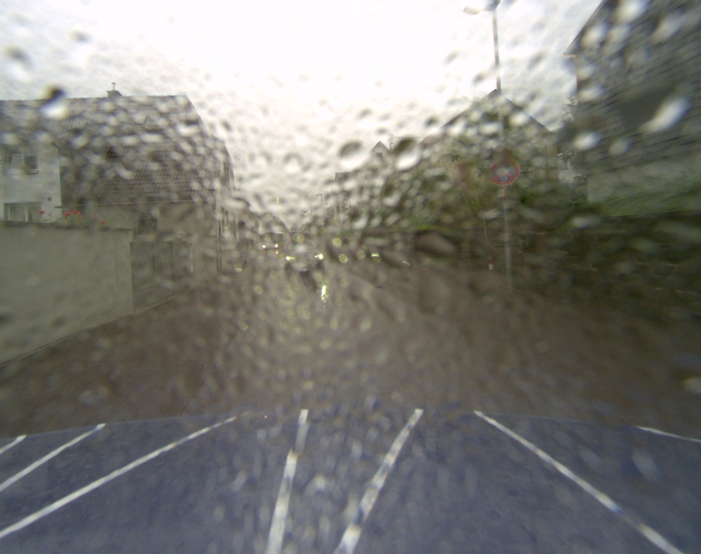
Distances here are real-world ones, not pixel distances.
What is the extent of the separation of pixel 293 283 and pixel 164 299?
479 cm

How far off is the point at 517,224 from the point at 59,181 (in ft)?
55.4

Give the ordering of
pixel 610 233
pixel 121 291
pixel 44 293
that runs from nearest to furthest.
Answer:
pixel 44 293
pixel 610 233
pixel 121 291

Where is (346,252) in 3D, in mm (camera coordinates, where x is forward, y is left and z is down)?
(27842, 553, -2044)

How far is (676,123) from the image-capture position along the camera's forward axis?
5791 millimetres

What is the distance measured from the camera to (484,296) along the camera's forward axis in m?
7.17

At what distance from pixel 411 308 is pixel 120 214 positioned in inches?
481

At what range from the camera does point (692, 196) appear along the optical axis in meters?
5.13

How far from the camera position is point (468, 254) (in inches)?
526

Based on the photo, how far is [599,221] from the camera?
20.7 feet

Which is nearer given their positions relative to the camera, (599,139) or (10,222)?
(599,139)

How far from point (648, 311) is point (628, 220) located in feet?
4.88

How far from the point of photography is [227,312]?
766 centimetres

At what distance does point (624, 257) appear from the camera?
17.9 ft

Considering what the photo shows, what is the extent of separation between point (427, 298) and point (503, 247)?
611 centimetres

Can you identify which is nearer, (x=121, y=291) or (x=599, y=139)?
(x=121, y=291)

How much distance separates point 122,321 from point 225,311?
211 cm

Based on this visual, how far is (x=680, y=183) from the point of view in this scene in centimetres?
598

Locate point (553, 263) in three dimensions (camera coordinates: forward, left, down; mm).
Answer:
(6963, -3719, -307)

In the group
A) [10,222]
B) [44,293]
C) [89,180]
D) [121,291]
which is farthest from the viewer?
[89,180]

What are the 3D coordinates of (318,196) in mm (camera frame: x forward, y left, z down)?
(38651, 3934, -9409)

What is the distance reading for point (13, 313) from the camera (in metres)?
3.87

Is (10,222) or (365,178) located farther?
(365,178)
